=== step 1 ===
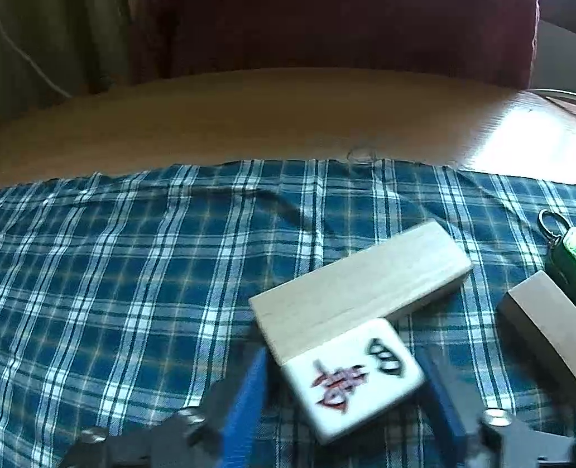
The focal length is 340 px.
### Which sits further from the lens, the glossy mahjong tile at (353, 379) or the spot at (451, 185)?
the spot at (451, 185)

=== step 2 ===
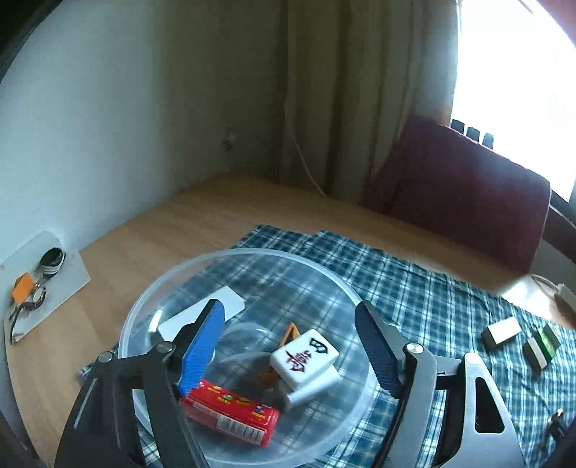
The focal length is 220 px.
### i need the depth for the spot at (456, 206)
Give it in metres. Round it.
0.43 m

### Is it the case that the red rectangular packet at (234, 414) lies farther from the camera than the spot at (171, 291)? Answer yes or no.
no

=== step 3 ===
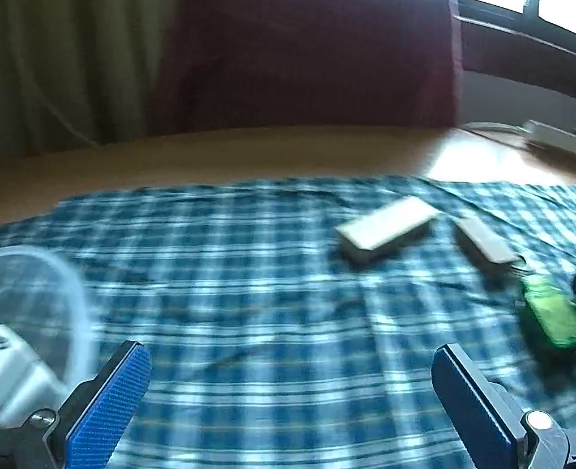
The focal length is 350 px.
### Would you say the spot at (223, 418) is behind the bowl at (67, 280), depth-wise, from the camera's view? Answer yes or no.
no

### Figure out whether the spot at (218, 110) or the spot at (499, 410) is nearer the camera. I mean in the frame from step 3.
the spot at (499, 410)

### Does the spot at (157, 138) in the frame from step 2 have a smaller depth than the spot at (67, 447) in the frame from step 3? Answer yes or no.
no

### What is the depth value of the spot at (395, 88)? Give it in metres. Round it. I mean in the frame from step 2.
0.43 m

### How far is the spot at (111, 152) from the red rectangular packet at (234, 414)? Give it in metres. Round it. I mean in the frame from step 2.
0.44 m

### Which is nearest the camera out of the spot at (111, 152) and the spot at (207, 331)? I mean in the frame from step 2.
the spot at (207, 331)

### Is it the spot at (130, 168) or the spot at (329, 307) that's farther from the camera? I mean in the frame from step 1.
the spot at (130, 168)

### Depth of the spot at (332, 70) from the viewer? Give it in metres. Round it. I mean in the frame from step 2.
0.50 m

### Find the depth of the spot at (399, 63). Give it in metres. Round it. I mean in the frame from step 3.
0.47 m

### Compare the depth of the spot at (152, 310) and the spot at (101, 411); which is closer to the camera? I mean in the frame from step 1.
the spot at (101, 411)

